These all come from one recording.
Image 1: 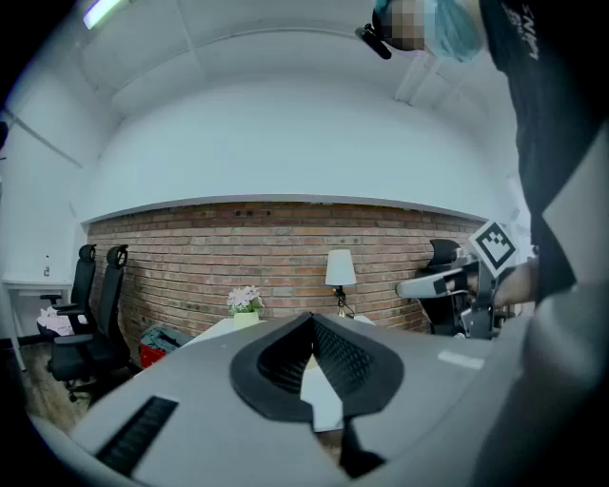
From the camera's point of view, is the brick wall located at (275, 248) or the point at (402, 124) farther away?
The point at (402, 124) is the more distant one.

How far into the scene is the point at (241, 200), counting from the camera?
Close to 0.781 m.

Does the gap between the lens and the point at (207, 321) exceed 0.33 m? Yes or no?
yes

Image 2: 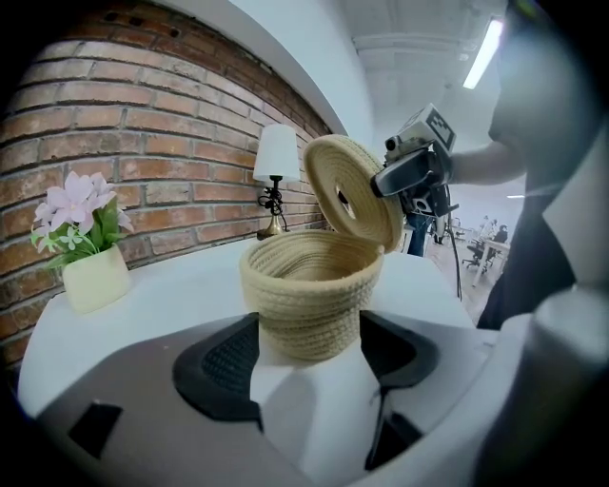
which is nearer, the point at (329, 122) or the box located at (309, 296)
The box located at (309, 296) is closest.

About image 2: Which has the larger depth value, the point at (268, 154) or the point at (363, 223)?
The point at (268, 154) is the more distant one.

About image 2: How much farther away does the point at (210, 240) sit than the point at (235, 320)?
The point at (210, 240) sits 0.317 m further back.

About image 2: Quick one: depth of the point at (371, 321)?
About 0.071 m.

